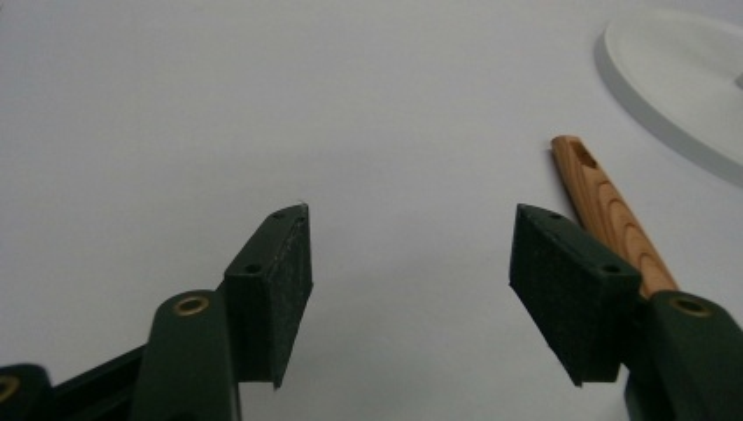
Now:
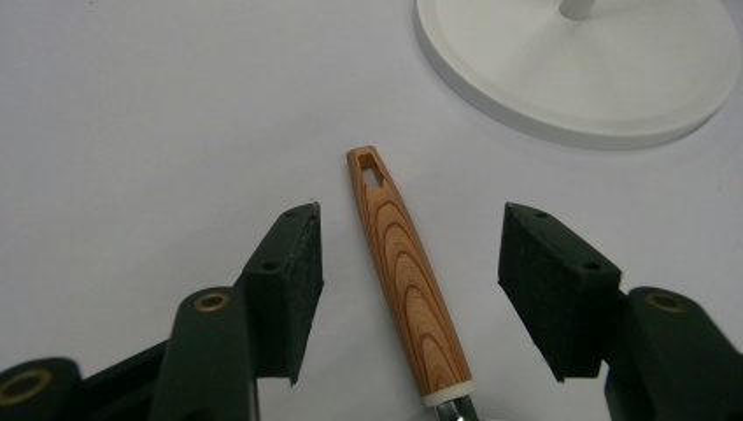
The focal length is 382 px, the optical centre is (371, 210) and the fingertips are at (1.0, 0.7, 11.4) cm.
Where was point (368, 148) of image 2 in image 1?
[576, 138]
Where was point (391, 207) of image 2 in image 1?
[610, 187]
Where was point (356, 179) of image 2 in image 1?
[568, 160]
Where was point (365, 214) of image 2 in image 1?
[582, 188]
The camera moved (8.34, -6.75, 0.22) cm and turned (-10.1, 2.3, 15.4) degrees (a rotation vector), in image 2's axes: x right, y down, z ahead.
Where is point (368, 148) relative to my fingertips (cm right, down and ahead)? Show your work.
Match in image 1: (576, 138)
Lens distortion: small
With the camera's turn undone = (576, 138) rotated by (10.1, -2.3, -15.4) degrees = (532, 15)
Parallax in x = 532 - 368 = 164 px
Pixels from centre = 532 - 371 = 161 px
Depth = (focal length * move right - pixels from centre * move ahead) / parallax = (382 * 8.34 - 161 * 0.22) / 164 = (3185.88 - 35.42) / 164 = 3150.46 / 164 = 19.2 cm
Right of the camera = (x - centre x) * depth / focal length = (368 - 371) * 19.2 / 382 = -0.2 cm
Down from the camera = (y - centre y) * depth / focal length = (148 - 210) * 19.2 / 382 = -3.1 cm
From the fingertips = (right, down, depth) - fingertips = (-0.2, -3.1, 19.2) - (1.0, 0.7, 11.4) = (-1.2, -3.8, 7.8) cm
Between the fingers? no
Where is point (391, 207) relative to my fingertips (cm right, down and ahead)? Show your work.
Match in image 1: (610, 187)
Lens distortion: small
With the camera's turn undone = (610, 187) rotated by (10.1, -2.3, -15.4) degrees = (575, 58)
Parallax in x = 575 - 391 = 184 px
Pixels from centre = 575 - 371 = 204 px
Depth = (focal length * move right - pixels from centre * move ahead) / parallax = (382 * 8.34 - 204 * 0.22) / 184 = (3185.88 - 44.88) / 184 = 3141 / 184 = 17.1 cm
Right of the camera = (x - centre x) * depth / focal length = (391 - 371) * 17.1 / 382 = 0.9 cm
Down from the camera = (y - centre y) * depth / focal length = (207 - 210) * 17.1 / 382 = -0.1 cm
From the fingertips = (right, down, depth) - fingertips = (0.9, -0.1, 17.1) - (1.0, 0.7, 11.4) = (-0.1, -0.8, 5.7) cm
Between the fingers? no
